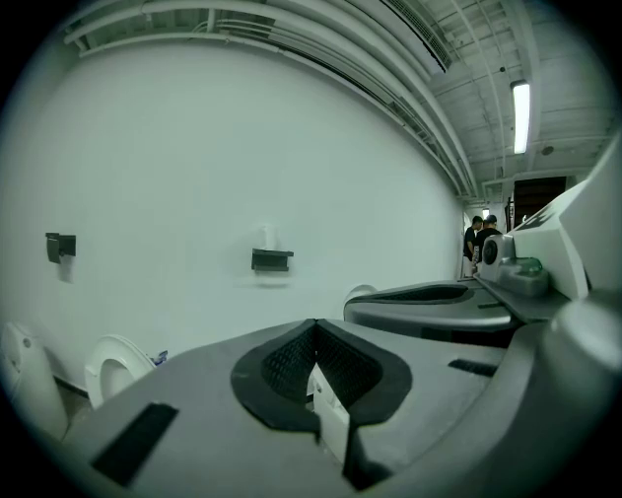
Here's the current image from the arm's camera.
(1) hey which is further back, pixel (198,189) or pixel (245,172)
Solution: Pixel (245,172)
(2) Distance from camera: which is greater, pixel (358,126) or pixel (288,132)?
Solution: Pixel (358,126)
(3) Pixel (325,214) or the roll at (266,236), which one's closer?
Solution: The roll at (266,236)
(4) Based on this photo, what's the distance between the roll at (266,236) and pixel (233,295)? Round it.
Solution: 0.33 m
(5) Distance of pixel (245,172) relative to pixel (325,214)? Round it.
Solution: 0.48 m
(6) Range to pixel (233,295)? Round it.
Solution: 0.64 m
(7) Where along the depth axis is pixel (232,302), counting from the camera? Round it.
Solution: 0.64 m
